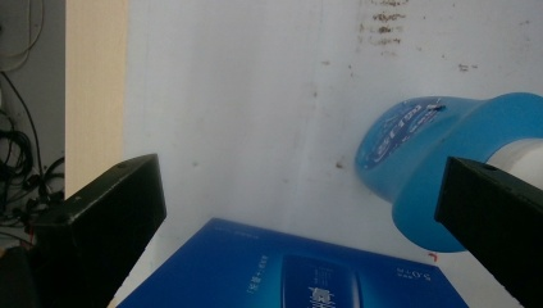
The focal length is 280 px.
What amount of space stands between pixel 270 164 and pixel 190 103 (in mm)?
110

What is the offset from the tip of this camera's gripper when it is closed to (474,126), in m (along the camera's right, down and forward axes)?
(0.076, -0.019, 0.003)

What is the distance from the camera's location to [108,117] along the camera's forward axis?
1.113 feet

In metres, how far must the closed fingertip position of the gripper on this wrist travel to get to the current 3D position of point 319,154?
0.178

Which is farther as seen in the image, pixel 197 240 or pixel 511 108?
pixel 197 240

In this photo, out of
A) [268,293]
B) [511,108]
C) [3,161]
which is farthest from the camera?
[3,161]

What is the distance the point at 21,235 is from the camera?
1.194 meters

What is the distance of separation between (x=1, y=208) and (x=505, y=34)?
5.523ft

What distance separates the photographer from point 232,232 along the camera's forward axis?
0.932 feet

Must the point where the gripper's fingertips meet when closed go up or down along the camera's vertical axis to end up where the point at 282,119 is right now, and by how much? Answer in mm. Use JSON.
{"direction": "up", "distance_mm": 43}

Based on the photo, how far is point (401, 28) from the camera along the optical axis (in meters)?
0.258

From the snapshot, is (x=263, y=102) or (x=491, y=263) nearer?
(x=491, y=263)

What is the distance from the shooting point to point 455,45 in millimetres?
253

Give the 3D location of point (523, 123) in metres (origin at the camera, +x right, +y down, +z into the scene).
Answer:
(0.102, -0.012, 0.112)

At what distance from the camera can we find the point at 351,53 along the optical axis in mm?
267

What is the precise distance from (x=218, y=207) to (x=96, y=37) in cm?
24.5

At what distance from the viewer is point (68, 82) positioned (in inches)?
13.43

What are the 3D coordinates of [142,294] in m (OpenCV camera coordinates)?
(-0.084, 0.091, 0.180)

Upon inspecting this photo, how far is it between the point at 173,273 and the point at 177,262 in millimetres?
15

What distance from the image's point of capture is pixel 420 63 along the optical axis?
25.9cm

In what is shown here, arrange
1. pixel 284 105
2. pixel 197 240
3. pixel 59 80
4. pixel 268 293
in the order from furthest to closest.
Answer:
pixel 59 80
pixel 284 105
pixel 197 240
pixel 268 293

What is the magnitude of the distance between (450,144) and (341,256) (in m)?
0.185

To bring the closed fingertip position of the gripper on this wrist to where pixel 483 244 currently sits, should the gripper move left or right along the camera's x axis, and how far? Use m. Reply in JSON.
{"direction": "right", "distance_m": 0.047}

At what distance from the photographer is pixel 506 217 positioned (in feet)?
0.217

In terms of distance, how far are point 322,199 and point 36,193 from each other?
4.420 ft

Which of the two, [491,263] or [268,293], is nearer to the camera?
[491,263]

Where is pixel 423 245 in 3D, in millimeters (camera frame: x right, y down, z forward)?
(78, 47, 142)
